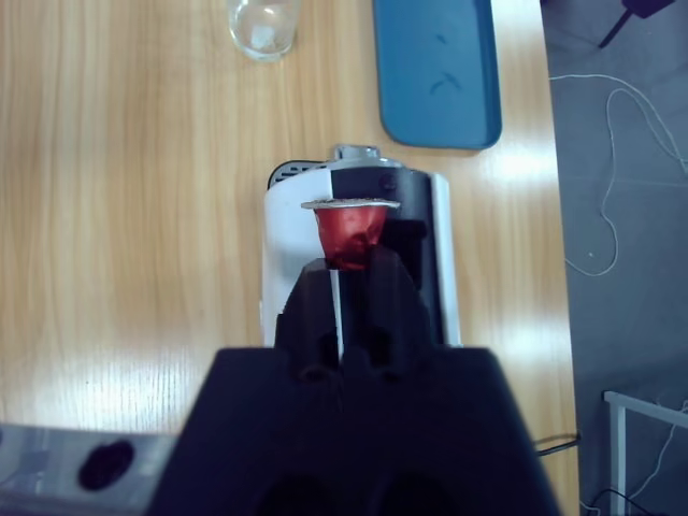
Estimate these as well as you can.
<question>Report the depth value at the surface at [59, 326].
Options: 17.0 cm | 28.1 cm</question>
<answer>28.1 cm</answer>
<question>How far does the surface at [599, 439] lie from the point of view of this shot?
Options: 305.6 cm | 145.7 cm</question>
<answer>145.7 cm</answer>
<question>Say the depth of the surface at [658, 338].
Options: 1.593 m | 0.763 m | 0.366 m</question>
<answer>1.593 m</answer>
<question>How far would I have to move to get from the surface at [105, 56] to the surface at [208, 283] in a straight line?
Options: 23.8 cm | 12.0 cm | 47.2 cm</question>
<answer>23.8 cm</answer>
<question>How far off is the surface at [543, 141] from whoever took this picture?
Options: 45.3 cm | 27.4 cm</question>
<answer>45.3 cm</answer>
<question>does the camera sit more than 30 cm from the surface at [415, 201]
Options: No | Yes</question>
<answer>No</answer>
